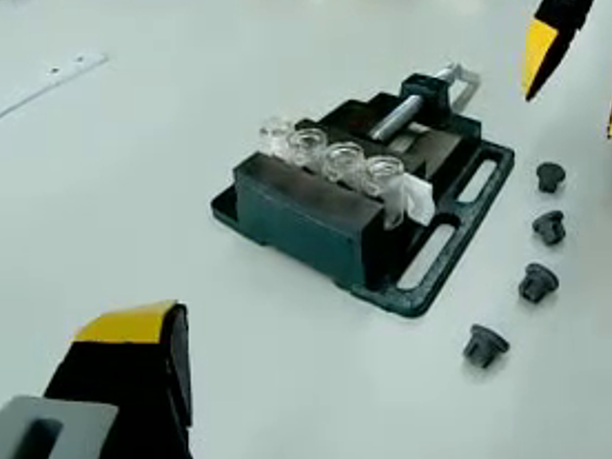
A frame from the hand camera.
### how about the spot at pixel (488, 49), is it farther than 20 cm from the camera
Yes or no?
yes

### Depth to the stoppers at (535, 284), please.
20.7 cm

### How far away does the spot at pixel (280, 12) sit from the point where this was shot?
55.2 cm

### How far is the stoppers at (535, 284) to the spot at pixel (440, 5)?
48.6 cm

